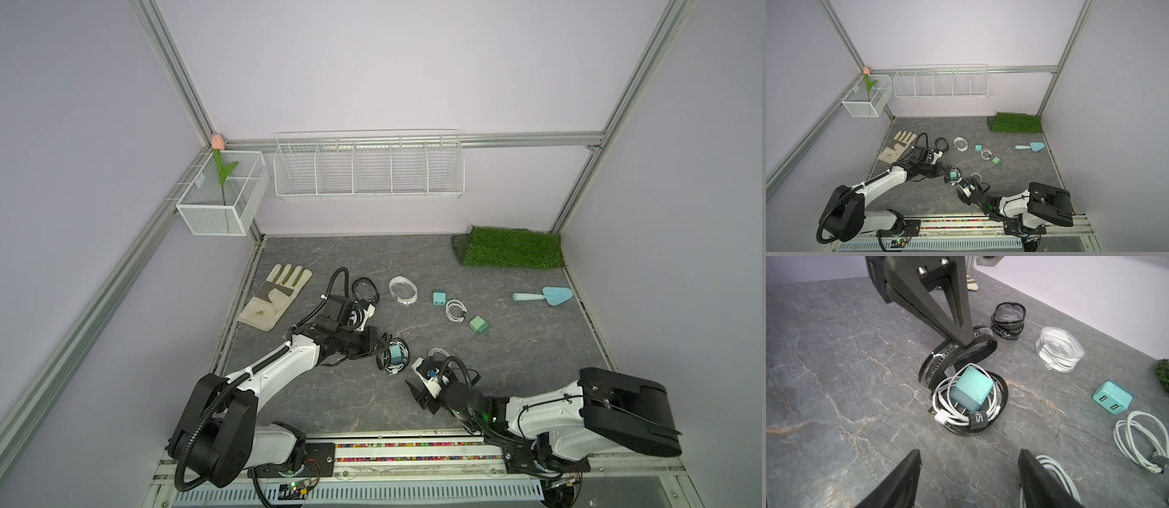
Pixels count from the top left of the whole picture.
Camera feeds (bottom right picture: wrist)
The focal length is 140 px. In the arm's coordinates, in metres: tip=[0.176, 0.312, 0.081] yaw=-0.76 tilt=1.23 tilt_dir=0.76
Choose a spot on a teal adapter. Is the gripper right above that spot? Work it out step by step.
Teal adapter: pixel (973, 389)
Spot straight below the gripper: (959, 481)
Error right in the picture: about 0.006 m
Error up in the picture: about 0.066 m
Picture right, in the arm's axes = (cos(yaw), sin(yaw)) = (cos(-0.76), sin(-0.76)) = (0.725, -0.689)
Picture up, in the arm's axes = (-sin(yaw), cos(yaw)) = (0.689, 0.725)
Move = error right * picture right + error up * picture up = 0.006 * (0.725, -0.689) + 0.066 * (0.689, 0.725) = (0.050, 0.044) m
Goal = tip + move = (0.176, 0.312) + (0.050, 0.044) = (0.226, 0.356) m
Distance to move = sqrt(0.050^2 + 0.044^2) = 0.067 m
Lined up (within 0.02 m)? 0.067 >= 0.02, so no
